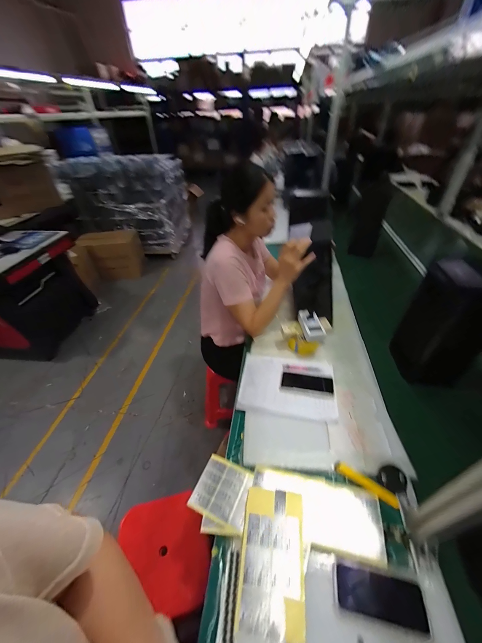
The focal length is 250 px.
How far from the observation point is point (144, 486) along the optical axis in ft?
4.18

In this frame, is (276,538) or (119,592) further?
(276,538)

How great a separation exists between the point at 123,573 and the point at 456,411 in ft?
3.07

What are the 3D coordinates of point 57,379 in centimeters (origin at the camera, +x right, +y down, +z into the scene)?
(-133.9, 42.1, 183.8)

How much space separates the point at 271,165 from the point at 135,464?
108.93 inches

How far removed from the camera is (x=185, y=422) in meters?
1.53

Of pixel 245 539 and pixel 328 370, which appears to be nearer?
pixel 245 539

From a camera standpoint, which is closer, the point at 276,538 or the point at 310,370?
the point at 276,538

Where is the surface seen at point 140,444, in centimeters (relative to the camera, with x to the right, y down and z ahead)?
(-58.2, 71.1, 145.4)

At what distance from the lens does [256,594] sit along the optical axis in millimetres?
452

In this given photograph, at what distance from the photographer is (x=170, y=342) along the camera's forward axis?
2.04 meters

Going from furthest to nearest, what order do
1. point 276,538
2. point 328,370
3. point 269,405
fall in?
1. point 328,370
2. point 269,405
3. point 276,538

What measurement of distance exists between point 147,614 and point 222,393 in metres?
1.33

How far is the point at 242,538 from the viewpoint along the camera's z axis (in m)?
0.51

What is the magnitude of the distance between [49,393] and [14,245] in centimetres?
106.1

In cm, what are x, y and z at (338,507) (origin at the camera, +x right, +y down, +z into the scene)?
(21.3, 40.8, 55.2)

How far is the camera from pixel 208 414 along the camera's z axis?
1498 mm

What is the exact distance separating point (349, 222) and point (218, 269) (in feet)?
2.96

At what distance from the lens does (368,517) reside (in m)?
0.54

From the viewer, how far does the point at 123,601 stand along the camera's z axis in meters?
0.28

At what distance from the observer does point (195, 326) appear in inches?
81.55

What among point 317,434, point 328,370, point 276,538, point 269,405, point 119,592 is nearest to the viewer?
point 119,592

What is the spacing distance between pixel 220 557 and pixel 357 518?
300 millimetres
